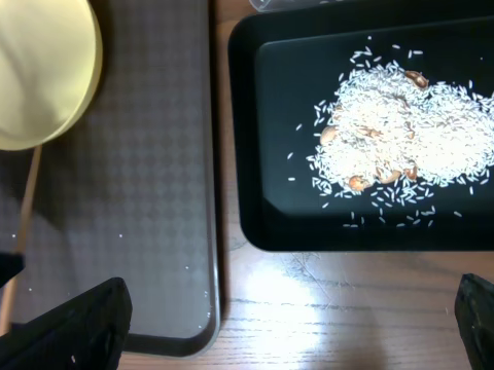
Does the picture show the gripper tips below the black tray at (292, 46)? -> Yes.
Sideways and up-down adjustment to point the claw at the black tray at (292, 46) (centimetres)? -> 0.4 centimeters right and 5.9 centimeters up in the end effector's frame.
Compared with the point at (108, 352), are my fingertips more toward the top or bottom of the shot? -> The fingertips are nearer the top of the shot than the point at (108, 352).
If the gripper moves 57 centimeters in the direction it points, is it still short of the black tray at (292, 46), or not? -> no
